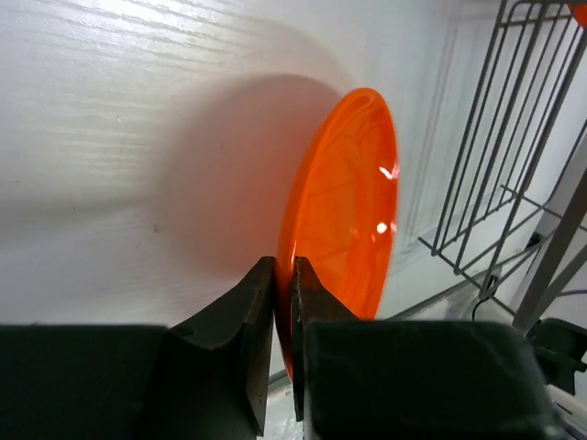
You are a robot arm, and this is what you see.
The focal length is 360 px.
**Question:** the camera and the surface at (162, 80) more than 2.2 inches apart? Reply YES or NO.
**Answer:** YES

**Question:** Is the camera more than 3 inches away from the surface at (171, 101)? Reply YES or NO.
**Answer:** YES

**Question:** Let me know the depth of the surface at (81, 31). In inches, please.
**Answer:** 4.3 inches

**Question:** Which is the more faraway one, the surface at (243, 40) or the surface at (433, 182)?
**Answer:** the surface at (433, 182)

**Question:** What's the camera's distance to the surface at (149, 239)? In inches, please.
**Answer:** 6.1 inches

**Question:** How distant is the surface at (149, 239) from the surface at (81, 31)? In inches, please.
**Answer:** 3.2 inches

